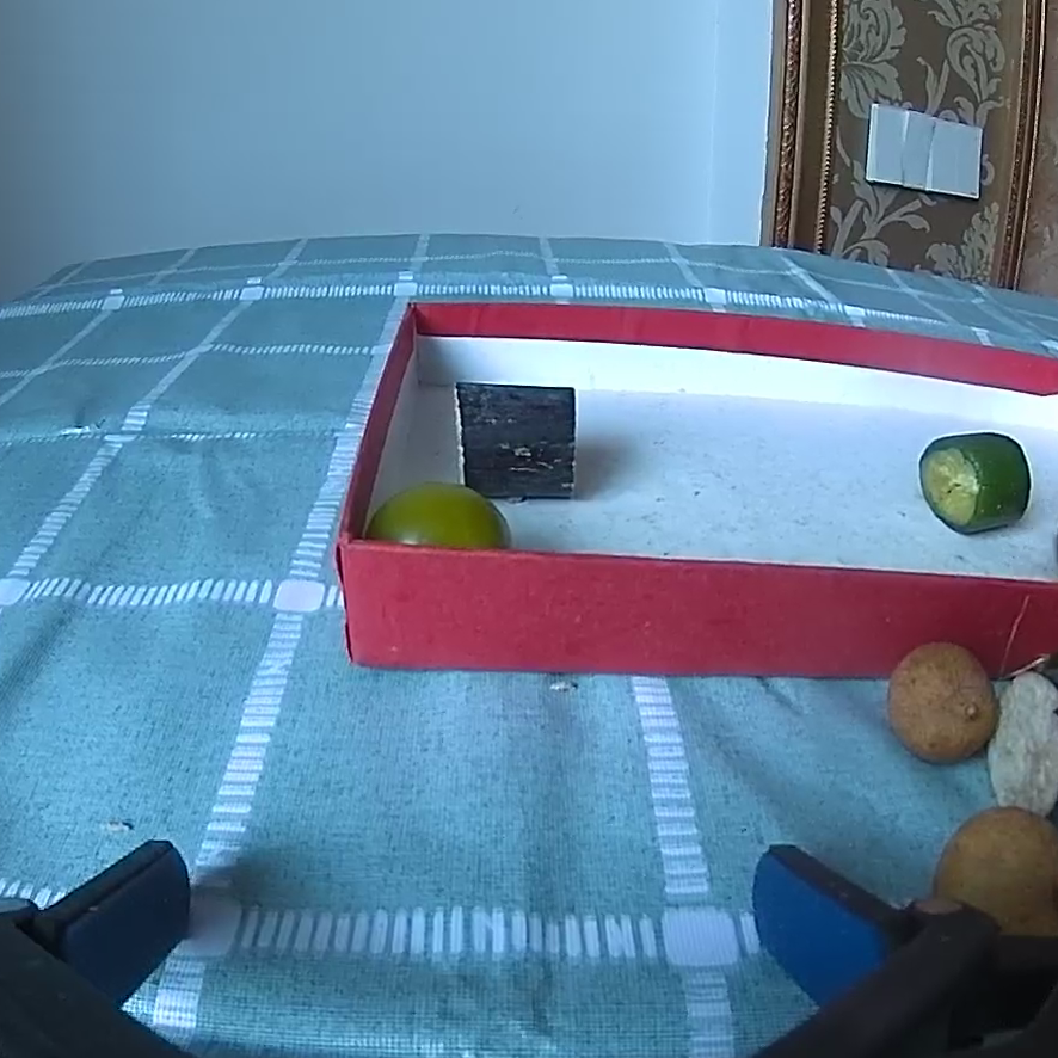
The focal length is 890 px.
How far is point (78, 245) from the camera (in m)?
0.733
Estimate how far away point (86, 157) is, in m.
0.687
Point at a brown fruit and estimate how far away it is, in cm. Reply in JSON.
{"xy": [939, 688], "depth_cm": 17.4}
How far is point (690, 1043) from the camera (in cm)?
13.1
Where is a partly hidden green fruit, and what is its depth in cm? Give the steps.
Location: (435, 510)
Edges: (376, 510), (504, 518)
Size in pixels = √((504 − 376)² + (518 − 510)²) = 128 px
Actual size ≈ 3.0 cm
Distance from the camera = focal length × actual size / size in pixels = 890 × 3.0 / 128 = 20.9 cm
